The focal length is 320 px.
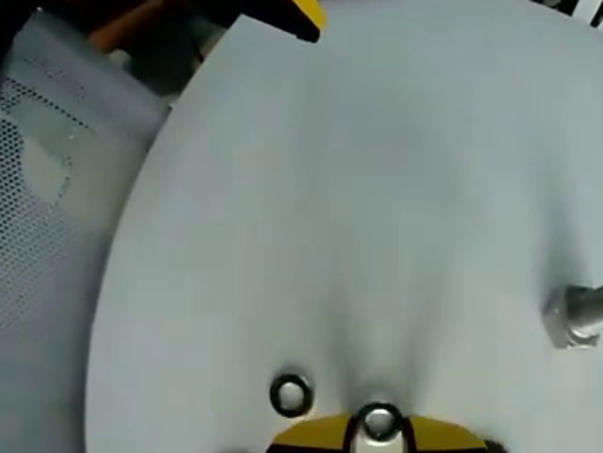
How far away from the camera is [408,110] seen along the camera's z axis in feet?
0.569

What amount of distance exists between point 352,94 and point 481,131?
3.19 inches

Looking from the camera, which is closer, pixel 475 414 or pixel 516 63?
pixel 475 414

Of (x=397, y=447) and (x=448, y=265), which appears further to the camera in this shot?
(x=448, y=265)

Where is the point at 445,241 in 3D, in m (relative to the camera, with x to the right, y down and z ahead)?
(0.065, 0.006, 0.135)

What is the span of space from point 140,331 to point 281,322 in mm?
79

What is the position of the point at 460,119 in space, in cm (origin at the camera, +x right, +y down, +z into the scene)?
(9.0, -6.7, 16.5)

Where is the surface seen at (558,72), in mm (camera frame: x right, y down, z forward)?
(198, -141, 178)

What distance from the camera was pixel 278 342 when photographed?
13.0 centimetres

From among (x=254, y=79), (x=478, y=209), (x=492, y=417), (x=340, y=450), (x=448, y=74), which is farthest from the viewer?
(x=254, y=79)

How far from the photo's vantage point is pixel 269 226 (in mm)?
155

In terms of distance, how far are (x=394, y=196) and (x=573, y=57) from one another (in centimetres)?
25.5

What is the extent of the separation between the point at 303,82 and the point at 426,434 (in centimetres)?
20.5

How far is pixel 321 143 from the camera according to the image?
0.172 metres

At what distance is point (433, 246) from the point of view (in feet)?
0.443

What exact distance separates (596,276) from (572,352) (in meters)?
0.046

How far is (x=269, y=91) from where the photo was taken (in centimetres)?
20.1

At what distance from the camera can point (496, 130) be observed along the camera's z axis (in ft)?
0.519

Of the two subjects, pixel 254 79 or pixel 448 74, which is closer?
pixel 448 74

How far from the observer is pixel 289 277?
142mm

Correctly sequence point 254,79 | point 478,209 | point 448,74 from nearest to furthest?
point 478,209 < point 448,74 < point 254,79

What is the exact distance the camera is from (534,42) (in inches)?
7.81

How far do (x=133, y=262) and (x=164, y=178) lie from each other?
5.4cm
